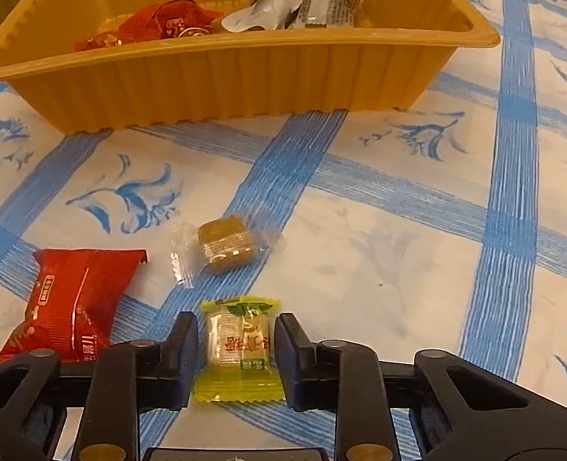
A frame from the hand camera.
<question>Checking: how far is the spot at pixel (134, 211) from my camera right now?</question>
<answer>About 21.2 cm</answer>
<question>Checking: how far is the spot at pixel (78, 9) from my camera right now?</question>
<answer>About 30.0 cm</answer>
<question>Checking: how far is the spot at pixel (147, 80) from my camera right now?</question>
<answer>About 20.9 cm</answer>
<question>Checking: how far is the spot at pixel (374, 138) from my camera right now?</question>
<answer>About 24.2 cm</answer>
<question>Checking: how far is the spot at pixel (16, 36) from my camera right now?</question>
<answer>About 21.6 cm</answer>
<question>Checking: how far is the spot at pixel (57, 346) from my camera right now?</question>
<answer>About 14.2 cm</answer>
